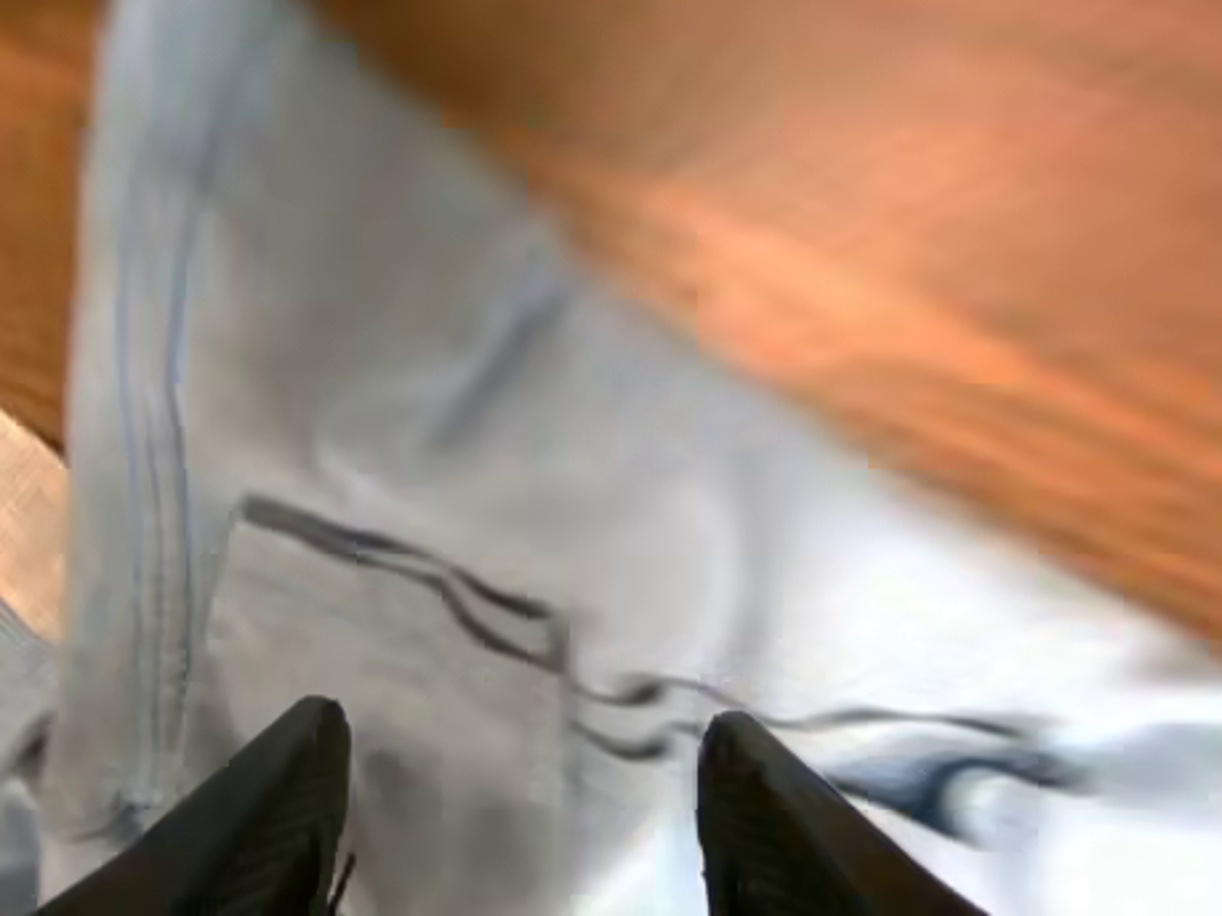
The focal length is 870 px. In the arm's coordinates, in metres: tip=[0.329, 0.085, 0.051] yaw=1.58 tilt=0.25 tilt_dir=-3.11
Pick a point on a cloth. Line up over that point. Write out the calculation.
Cloth: at (363, 366)
Spot straight below the gripper: (527, 558)
Gap right in the image ≈ -0.029 m
Gap up in the image ≈ 0.034 m
Image right, in the arm's axes = (cos(yaw), sin(yaw)) = (cos(1.58), sin(1.58)) = (-0.009, 1.000)
Image up, in the arm's axes = (-sin(yaw), cos(yaw)) = (-1.000, -0.009)
Move = gap right · image right + gap up · image up = -0.029 · (-0.009, 1.000) + 0.034 · (-1.000, -0.009) = (-0.034, -0.029) m
Target = tip + move = (0.329, 0.085) + (-0.034, -0.029) = (0.295, 0.056) m
Length of the move = √((-0.034)² + (-0.029)²) = 0.045 m
Lined up to begin with (within 0.02 m)? 0.045 ≥ 0.02, so no
